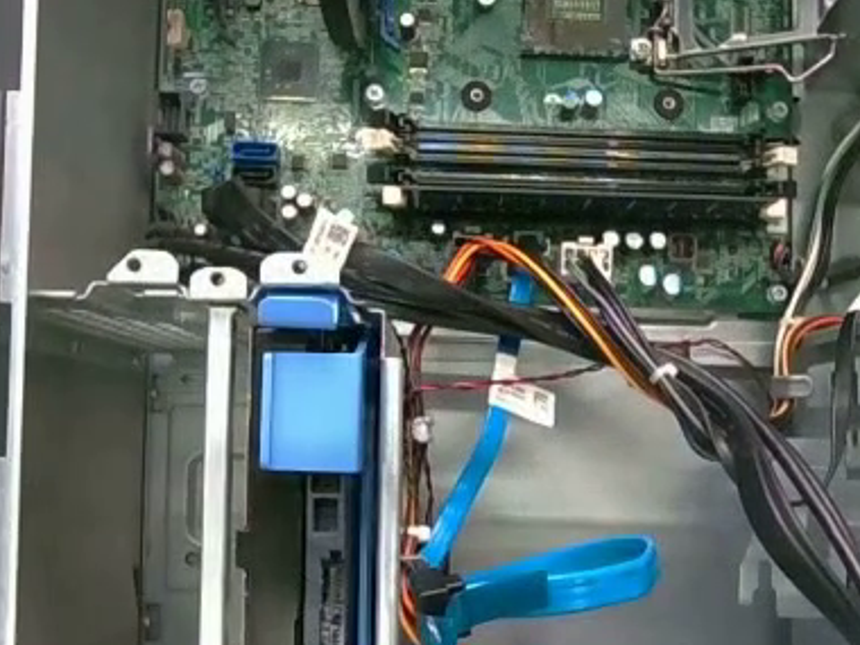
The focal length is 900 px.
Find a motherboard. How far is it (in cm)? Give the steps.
Position in the image: (444, 44)
Endpoints: (161, 48), (790, 82)
Apparent size = sqrt((790 - 161)^2 + (82 - 48)^2) = 630 px
True size ≈ 24.1 cm
Distance = focal length * true size / apparent size = 900 * 24.1 / 630 = 34.4 cm
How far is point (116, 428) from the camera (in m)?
0.31
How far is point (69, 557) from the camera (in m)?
0.26
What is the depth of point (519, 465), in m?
0.36
